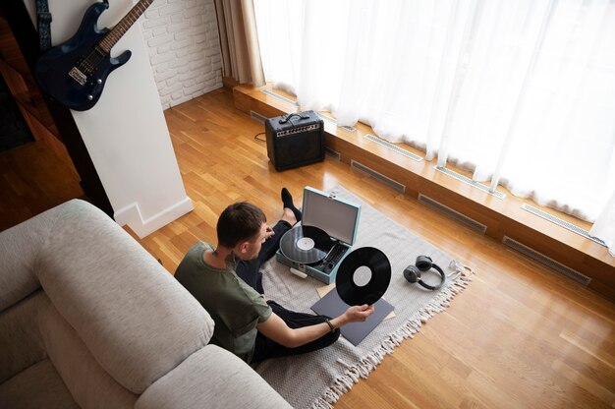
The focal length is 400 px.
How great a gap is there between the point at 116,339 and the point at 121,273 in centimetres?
20

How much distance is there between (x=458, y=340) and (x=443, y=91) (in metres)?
1.37

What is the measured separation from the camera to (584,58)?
1793 millimetres

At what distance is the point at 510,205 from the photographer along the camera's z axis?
2.24 meters

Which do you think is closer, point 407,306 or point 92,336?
point 92,336

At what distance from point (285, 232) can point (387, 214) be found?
67cm

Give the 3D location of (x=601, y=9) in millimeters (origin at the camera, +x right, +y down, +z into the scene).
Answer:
(1238, -820, 1687)

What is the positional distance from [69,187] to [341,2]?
2.17 meters

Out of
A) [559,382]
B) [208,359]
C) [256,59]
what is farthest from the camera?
[256,59]

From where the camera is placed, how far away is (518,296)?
198 centimetres

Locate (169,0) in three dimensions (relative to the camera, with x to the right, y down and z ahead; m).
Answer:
(-1.10, -1.62, 3.18)

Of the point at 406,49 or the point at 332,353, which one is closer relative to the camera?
the point at 332,353

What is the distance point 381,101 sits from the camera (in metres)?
2.75

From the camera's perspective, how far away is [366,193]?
104 inches

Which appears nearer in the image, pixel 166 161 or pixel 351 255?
pixel 351 255

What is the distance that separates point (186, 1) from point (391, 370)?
3.15 meters

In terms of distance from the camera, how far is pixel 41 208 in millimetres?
2492

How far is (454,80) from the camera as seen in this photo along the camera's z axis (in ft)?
7.30

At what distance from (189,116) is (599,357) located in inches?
126

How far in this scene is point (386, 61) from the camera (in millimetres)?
2545

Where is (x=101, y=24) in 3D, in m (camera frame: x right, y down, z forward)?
(-0.88, -0.77, 1.71)

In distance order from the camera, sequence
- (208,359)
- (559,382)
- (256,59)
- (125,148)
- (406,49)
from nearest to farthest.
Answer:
(208,359), (559,382), (125,148), (406,49), (256,59)

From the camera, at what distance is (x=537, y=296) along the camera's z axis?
1979 mm
